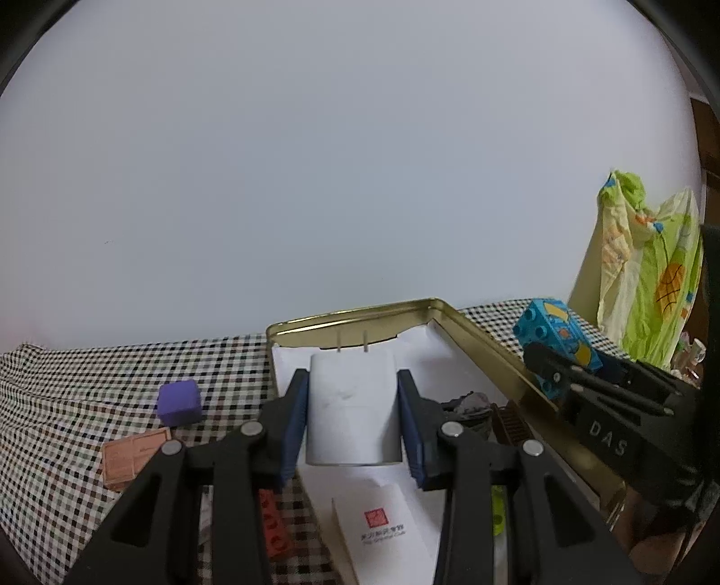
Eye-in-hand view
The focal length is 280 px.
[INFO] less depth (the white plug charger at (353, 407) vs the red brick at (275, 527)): the white plug charger
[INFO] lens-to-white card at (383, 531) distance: 10.3 cm
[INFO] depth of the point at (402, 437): 8.8 cm
